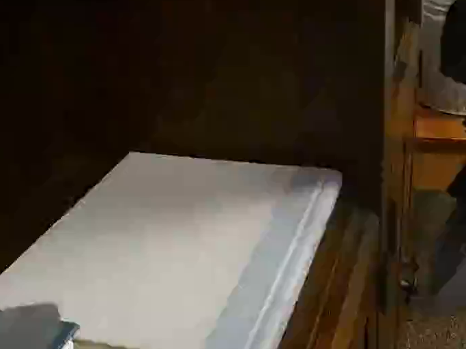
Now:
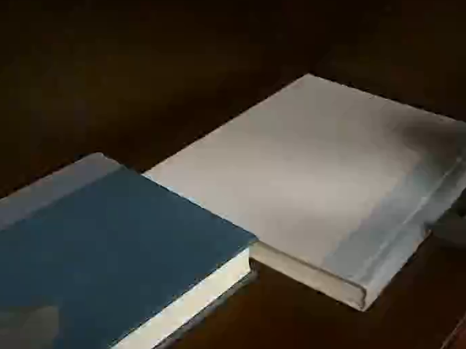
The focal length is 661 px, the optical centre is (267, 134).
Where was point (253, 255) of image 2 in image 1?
out of view
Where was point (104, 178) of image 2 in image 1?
out of view
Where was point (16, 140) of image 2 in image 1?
out of view
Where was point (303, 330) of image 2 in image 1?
out of view
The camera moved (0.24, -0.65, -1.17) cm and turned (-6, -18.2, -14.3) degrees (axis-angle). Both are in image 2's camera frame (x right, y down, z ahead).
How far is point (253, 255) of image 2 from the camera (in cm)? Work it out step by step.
Match in image 1: out of view, so can't triangulate
Depth ≈ 42.5 cm
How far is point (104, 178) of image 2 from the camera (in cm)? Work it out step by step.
Match in image 1: out of view, so can't triangulate
Depth ≈ 46.8 cm
